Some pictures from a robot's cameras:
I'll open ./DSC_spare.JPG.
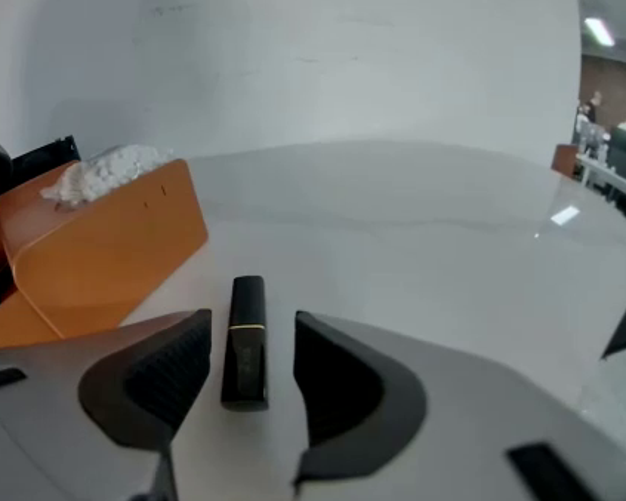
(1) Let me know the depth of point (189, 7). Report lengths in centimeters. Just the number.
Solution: 21.6
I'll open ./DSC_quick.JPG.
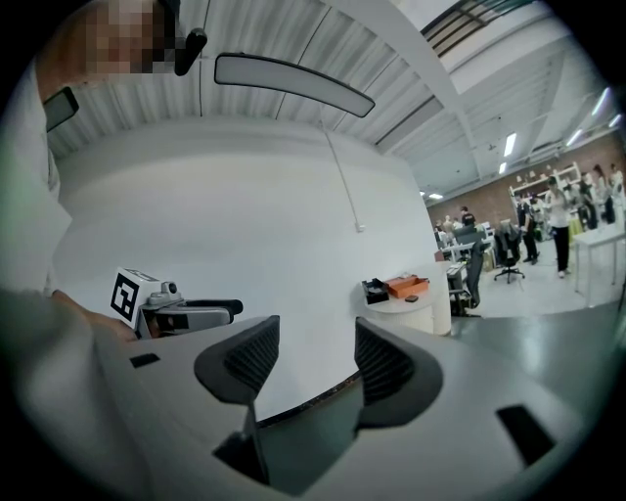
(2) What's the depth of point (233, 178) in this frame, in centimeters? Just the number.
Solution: 90.9
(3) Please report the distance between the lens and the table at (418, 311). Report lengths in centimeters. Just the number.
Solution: 70.5
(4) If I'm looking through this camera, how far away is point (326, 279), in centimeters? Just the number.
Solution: 108.6
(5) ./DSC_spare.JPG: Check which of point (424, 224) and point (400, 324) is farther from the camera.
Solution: point (424, 224)
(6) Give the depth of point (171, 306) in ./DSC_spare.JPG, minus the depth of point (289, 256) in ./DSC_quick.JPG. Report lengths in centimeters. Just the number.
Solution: -85.3
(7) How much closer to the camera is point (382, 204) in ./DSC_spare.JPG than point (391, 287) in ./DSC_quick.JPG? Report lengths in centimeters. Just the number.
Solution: 69.1
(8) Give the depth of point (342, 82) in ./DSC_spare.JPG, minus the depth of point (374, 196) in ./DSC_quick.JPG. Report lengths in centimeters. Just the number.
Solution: -116.1
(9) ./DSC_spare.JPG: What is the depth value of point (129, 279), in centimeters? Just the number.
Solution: 12.2
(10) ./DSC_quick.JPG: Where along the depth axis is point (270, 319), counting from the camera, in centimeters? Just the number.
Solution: 10.4
